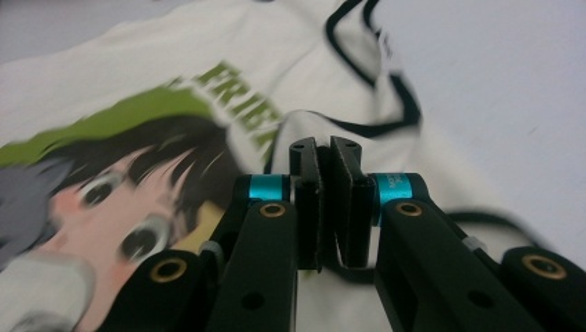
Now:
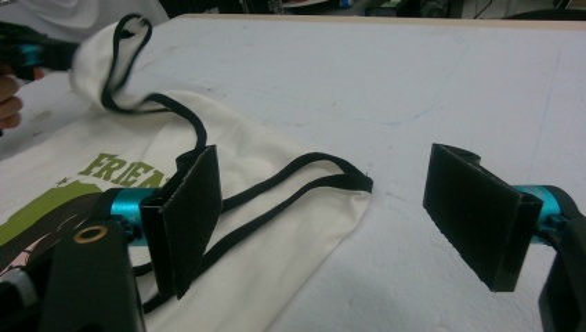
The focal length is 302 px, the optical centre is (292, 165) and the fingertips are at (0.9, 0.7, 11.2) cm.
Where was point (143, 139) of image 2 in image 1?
[278, 59]
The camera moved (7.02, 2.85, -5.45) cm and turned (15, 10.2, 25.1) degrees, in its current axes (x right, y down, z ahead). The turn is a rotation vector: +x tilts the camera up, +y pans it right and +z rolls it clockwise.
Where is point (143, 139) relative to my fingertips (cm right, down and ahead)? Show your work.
Match in image 1: (278, 59)
Lens distortion: small
Corrected for the turn = (278, 59) rotated by (-15, -10.2, -25.1) degrees = (200, 165)
Disparity in x = 200 - 143 = 57 px
Pixels from centre = 200 - 292 = -92 px
Depth = (focal length * move right - pixels from centre * move ahead) / disparity = (302 * 7.02 - (-92) * (-5.45)) / 57 = (2120.04 - 501.4) / 57 = 1618.64 / 57 = 28.4 cm
Right of the camera ~ -14.2 cm
Down from the camera ~ -2.5 cm
Offset = (right, down, depth) - fingertips = (-14.2, -2.5, 28.4) - (0.9, 0.7, 11.2) = (-15.1, -3.2, 17.2) cm
Would the fingertips close on that exact spot? no
